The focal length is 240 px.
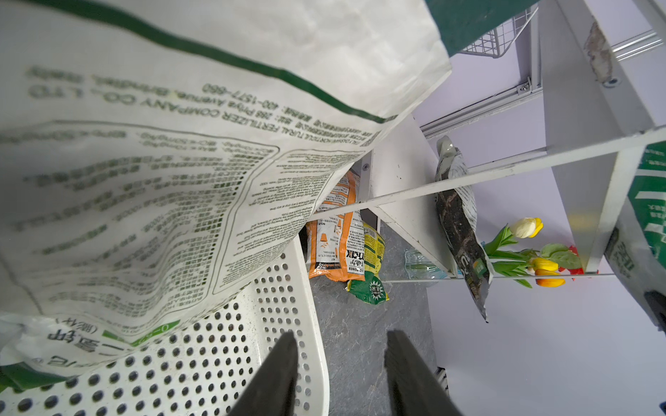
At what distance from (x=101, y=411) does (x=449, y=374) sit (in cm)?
81.1

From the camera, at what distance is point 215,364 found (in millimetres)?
260

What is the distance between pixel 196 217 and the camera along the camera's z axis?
0.109 meters

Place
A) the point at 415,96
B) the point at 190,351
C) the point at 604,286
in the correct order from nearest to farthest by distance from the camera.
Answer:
the point at 415,96 → the point at 190,351 → the point at 604,286

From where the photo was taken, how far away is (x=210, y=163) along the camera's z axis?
0.289ft

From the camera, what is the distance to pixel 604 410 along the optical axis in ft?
1.727

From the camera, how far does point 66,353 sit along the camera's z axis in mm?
136

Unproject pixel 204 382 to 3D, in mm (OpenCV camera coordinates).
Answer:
(-128, 163, 245)

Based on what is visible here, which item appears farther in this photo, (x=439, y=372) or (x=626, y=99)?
(x=439, y=372)

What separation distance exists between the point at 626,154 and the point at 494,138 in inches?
26.40

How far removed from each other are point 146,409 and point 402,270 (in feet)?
1.852

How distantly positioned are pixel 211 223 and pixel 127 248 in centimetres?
3.3

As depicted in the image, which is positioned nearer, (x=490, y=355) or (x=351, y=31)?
(x=351, y=31)

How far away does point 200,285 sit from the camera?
15.2 cm

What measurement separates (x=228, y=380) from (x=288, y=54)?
0.305 meters

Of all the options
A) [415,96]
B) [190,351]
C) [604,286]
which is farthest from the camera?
[604,286]

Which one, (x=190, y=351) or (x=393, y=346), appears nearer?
(x=393, y=346)

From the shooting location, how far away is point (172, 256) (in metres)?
0.117

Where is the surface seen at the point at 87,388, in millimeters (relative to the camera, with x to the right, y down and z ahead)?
(-184, 127, 187)

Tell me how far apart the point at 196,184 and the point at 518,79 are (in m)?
0.847

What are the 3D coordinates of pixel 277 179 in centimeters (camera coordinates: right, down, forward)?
(-2.8, -1.3, 12.2)

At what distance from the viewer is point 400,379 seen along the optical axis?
0.074 m

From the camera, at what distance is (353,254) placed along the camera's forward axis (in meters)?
0.389
